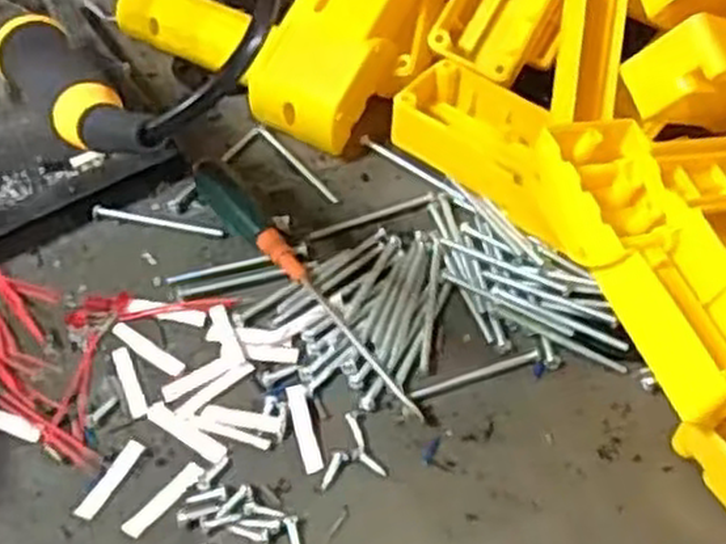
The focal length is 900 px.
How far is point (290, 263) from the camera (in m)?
0.354
